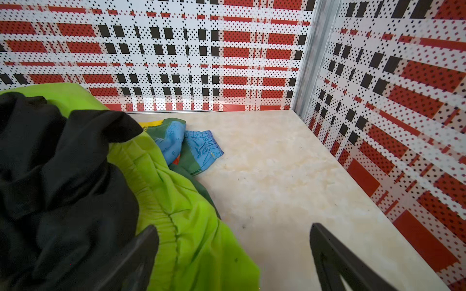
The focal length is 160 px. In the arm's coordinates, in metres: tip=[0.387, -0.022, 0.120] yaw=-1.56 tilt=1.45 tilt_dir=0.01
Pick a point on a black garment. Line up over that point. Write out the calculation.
Black garment: pixel (70, 210)
Going straight down, the gripper lands at: (230, 280)
Gap right in the image ≈ -0.095 m
Gap up in the image ≈ 0.008 m
Image right, in the arm's axes = (cos(yaw), sin(yaw)) = (cos(-1.56), sin(-1.56)) = (0.011, -1.000)
Image up, in the arm's axes = (-sin(yaw), cos(yaw)) = (1.000, 0.011)
Move = gap right * image right + gap up * image up = -0.095 * (0.011, -1.000) + 0.008 * (1.000, 0.011) = (0.007, 0.095) m
Goal = tip + move = (0.387, -0.022) + (0.007, 0.095) = (0.394, 0.073) m
Distance to move = sqrt(0.007^2 + 0.095^2) = 0.095 m
Lined up already (within 0.02 m)? 0.095 >= 0.02, so no
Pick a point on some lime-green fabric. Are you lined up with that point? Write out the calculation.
Lime-green fabric: pixel (203, 261)
Going straight down, the gripper lands at: (230, 280)
Gap right in the image ≈ -0.023 m
Gap up in the image ≈ 0.009 m
Image right, in the arm's axes = (cos(yaw), sin(yaw)) = (cos(-1.56), sin(-1.56)) = (0.011, -1.000)
Image up, in the arm's axes = (-sin(yaw), cos(yaw)) = (1.000, 0.011)
Move = gap right * image right + gap up * image up = -0.023 * (0.011, -1.000) + 0.009 * (1.000, 0.011) = (0.009, 0.023) m
Goal = tip + move = (0.387, -0.022) + (0.009, 0.023) = (0.396, 0.001) m
Distance to move = sqrt(0.009^2 + 0.023^2) = 0.025 m
Lined up (within 0.02 m)? 0.025 >= 0.02, so no
